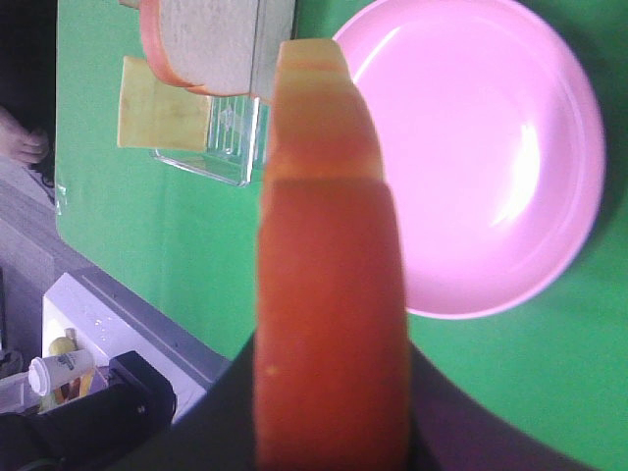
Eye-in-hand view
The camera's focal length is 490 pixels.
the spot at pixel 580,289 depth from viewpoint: 29 centimeters
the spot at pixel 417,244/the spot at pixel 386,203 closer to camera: the spot at pixel 386,203
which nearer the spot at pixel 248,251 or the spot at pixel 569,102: the spot at pixel 569,102
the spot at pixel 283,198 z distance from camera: 7 centimeters
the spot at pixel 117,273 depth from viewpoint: 64 centimeters
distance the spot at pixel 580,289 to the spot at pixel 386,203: 27 centimeters
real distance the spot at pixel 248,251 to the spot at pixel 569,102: 30 centimeters
